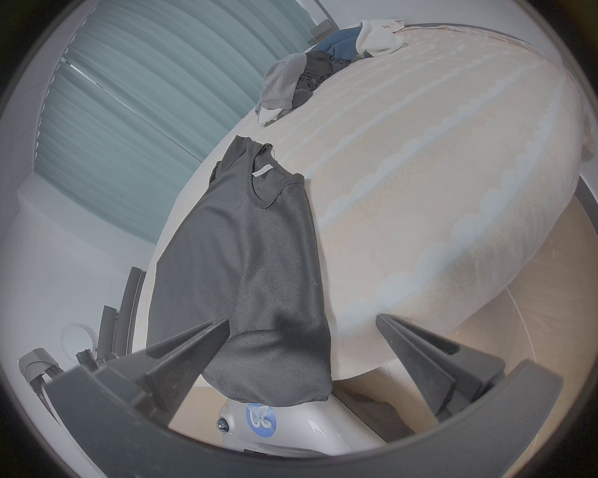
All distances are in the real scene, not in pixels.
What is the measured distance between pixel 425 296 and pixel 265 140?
0.405m

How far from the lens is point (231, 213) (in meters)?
0.242

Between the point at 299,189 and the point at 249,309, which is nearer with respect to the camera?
the point at 249,309

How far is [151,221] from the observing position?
177.7cm

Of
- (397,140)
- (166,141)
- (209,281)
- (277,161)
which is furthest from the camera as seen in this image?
(166,141)

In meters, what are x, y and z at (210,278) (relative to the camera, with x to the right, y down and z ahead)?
(-0.124, 0.057, 0.207)

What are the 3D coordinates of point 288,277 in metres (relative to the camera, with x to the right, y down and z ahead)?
(-0.008, 0.031, 0.129)

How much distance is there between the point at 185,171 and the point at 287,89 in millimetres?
1750

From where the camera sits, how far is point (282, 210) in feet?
0.552

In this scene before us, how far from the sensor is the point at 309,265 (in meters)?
0.120

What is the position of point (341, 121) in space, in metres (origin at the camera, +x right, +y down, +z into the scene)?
(0.060, -0.164, 0.193)

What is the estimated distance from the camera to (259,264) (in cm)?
15.3

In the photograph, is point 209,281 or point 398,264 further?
point 209,281

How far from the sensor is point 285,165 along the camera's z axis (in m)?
0.224

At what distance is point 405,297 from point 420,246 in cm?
3.2

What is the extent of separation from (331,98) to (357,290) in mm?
347

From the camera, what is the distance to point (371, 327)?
0.286 ft

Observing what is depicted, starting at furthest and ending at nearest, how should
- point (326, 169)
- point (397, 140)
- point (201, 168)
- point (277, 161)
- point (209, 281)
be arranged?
1. point (201, 168)
2. point (277, 161)
3. point (209, 281)
4. point (326, 169)
5. point (397, 140)

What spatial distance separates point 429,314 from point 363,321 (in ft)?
0.133

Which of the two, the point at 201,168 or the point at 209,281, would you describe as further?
the point at 201,168

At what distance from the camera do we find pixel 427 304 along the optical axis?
74 mm

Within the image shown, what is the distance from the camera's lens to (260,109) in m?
0.398

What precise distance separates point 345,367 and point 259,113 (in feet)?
1.927
